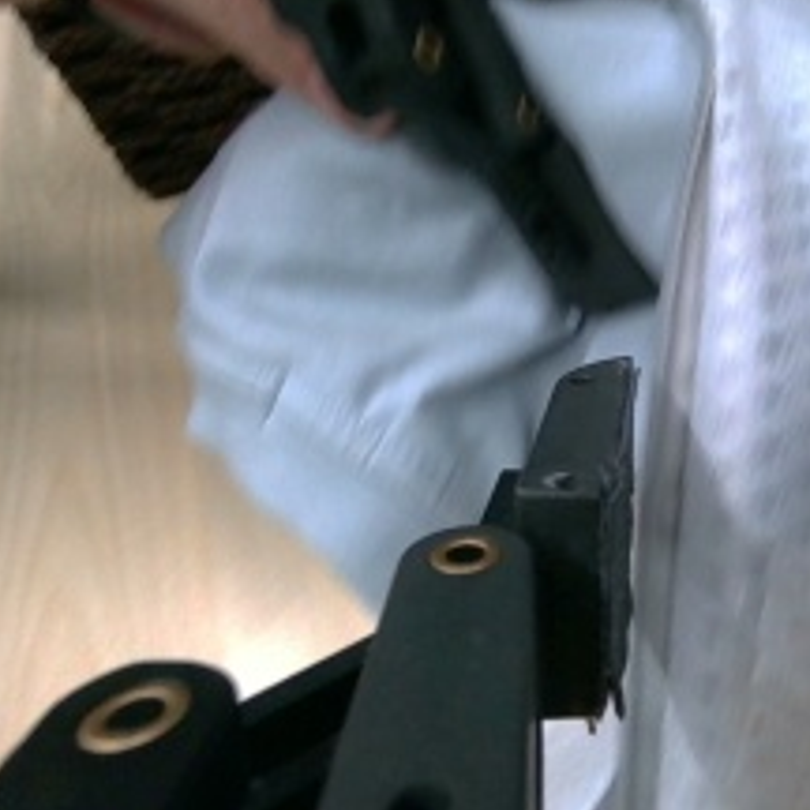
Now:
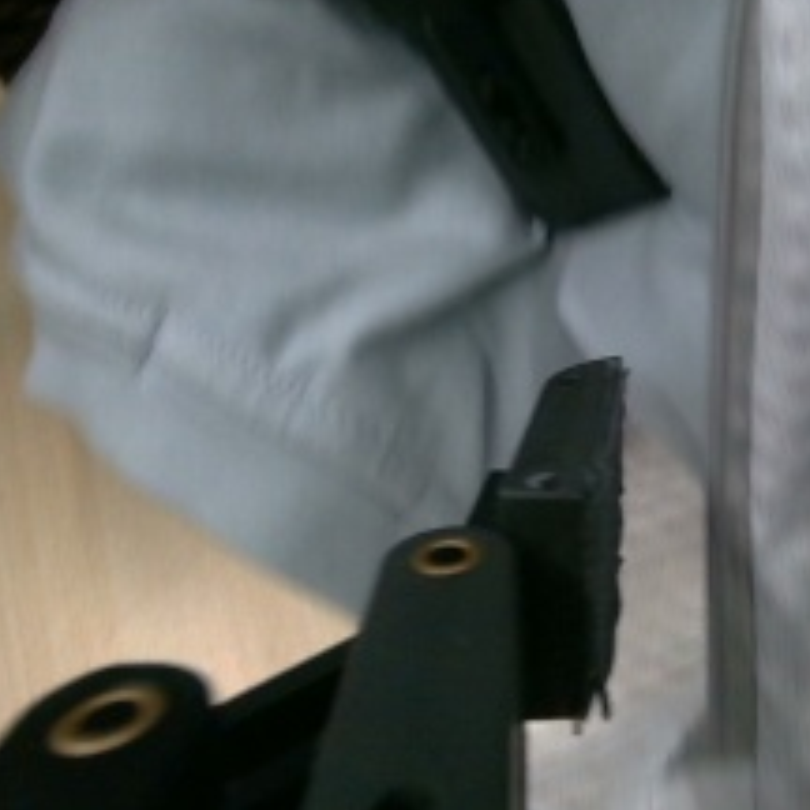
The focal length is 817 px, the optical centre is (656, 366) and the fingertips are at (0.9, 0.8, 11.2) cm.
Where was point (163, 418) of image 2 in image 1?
[279, 453]
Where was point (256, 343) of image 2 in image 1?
[350, 397]
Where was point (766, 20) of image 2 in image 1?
[713, 159]
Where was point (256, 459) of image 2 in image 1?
[344, 487]
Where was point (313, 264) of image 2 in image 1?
[396, 339]
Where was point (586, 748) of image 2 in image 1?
[600, 747]
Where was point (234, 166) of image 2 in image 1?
[343, 268]
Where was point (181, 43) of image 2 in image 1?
[310, 181]
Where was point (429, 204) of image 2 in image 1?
[486, 297]
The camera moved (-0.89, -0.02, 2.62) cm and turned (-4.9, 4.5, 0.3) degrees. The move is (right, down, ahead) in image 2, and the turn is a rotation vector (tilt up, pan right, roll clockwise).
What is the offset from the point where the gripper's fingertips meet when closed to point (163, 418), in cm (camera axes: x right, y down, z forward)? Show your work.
Match in image 1: (279, 453)
Lens distortion: small
Corrected for the turn = (279, 453) rotated by (4.9, -4.5, -0.3) degrees = (201, 387)
Shift in x = 201 - 163 = 38 px
Pixels from centre = 201 - 656 = -455 px
Depth = (focal length * move right - pixels from centre * move ahead) / shift = (817 * (-0.89) - (-455) * 2.62) / 38 = (-727.13 - (-1192.1)) / 38 = 464.97 / 38 = 12.2 cm
Right of the camera = (x - centre x) * depth / focal length = (163 - 656) * 12.2 / 817 = -7.4 cm
Down from the camera = (y - centre y) * depth / focal length = (418 - 366) * 12.2 / 817 = 0.8 cm
From the fingertips = (right, down, depth) - fingertips = (-7.4, 0.8, 12.2) - (0.9, 0.8, 11.2) = (-8.3, 0.0, 1.0) cm
Between the fingers? no
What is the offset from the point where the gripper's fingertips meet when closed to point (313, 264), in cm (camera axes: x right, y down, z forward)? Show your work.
Match in image 1: (396, 339)
Lens distortion: small
Corrected for the turn = (396, 339) rotated by (4.9, -4.5, -0.3) degrees = (321, 268)
Shift in x = 321 - 313 = 8 px, too small to triangulate
Depth ~ 12.6 cm
Right of the camera = (x - centre x) * depth / focal length = (313 - 656) * 12.6 / 817 = -5.3 cm
Down from the camera = (y - centre y) * depth / focal length = (264 - 366) * 12.6 / 817 = -1.6 cm
From the fingertips = (right, down, depth) - fingertips = (-5.3, -1.6, 12.6) - (0.9, 0.8, 11.2) = (-6.2, -2.4, 1.4) cm
Between the fingers? no
